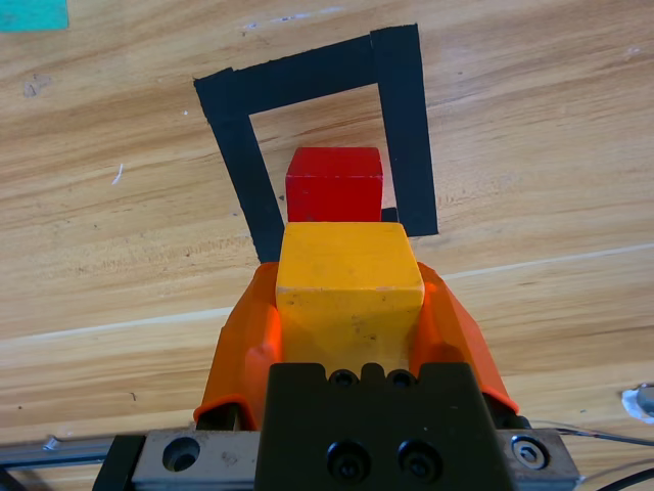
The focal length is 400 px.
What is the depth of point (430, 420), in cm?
7.0
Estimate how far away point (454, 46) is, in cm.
17.0
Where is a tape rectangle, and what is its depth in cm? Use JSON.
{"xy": [398, 114], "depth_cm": 18.6}
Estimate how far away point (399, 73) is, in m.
0.177
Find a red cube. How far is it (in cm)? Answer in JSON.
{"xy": [334, 184], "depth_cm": 16.2}
